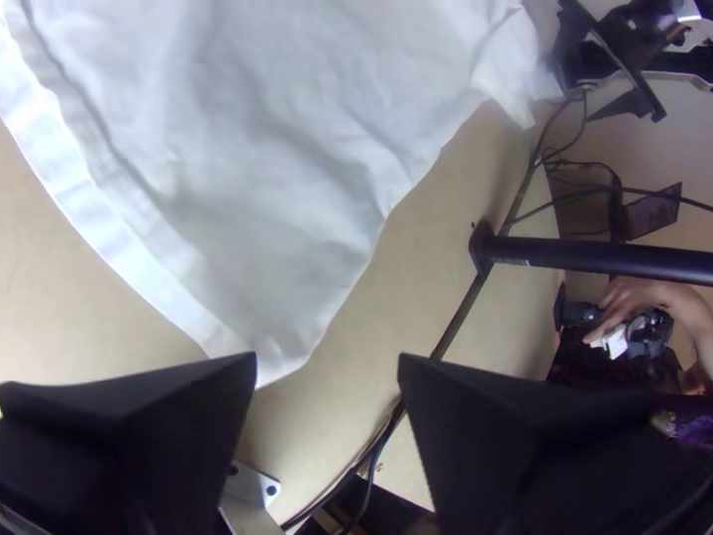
<question>So how far away from us is pixel (450, 356) in this picture (m)? Digits only.</question>
<answer>0.326</answer>
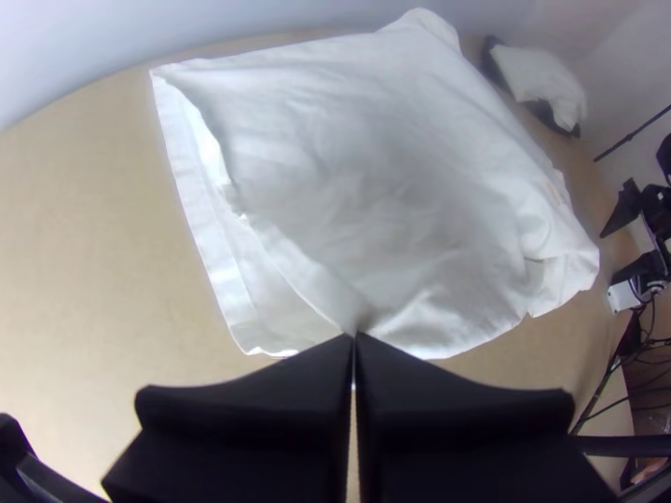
<question>So how far away from us is pixel (275, 198) in this picture (m)? Digits only.</question>
<answer>0.322</answer>
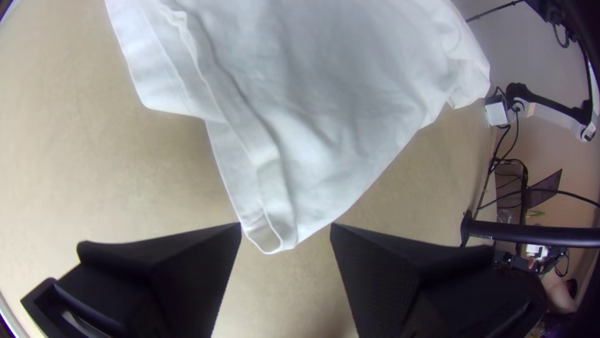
<question>So how far away from us is pixel (425, 119) in this picture (m)? Digits only.</question>
<answer>0.202</answer>
